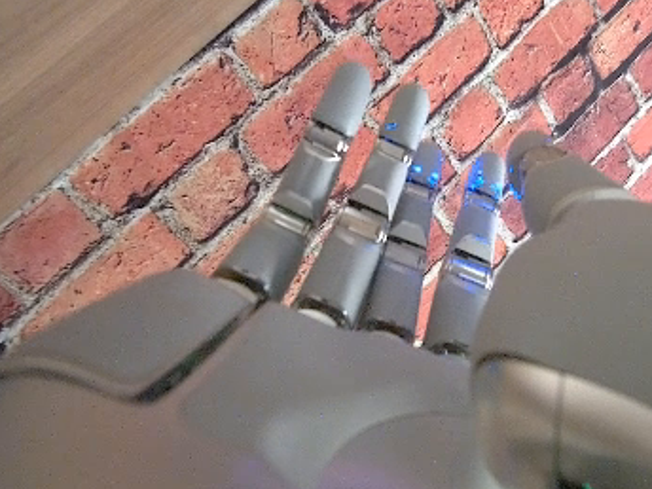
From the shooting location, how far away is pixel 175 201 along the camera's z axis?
0.49 metres

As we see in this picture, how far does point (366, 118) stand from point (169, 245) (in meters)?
0.25

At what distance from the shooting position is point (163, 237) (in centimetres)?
49.3

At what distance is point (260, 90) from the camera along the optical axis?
480 millimetres

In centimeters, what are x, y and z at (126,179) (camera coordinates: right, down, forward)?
(-19.1, -6.2, 48.0)

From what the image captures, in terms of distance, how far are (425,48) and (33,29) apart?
37.3cm

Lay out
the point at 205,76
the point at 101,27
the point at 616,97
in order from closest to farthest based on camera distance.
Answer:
the point at 101,27 → the point at 205,76 → the point at 616,97

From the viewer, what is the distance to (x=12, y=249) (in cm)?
48.1

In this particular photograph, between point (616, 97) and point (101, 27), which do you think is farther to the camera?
point (616, 97)

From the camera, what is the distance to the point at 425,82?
49.7 centimetres

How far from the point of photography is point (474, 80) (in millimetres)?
505

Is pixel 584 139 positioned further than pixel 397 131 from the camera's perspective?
Yes

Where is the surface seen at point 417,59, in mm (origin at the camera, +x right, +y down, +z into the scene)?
(113, -207, 493)

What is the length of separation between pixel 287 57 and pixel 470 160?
246mm

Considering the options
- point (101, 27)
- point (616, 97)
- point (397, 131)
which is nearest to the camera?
point (397, 131)

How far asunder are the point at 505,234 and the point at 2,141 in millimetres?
503

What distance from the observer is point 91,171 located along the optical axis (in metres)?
0.48

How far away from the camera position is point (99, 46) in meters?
0.32

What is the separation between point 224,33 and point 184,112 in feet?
0.28

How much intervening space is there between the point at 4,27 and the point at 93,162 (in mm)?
237

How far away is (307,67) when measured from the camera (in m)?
0.48

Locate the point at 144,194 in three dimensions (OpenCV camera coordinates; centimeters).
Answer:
(-17.6, -4.8, 48.5)
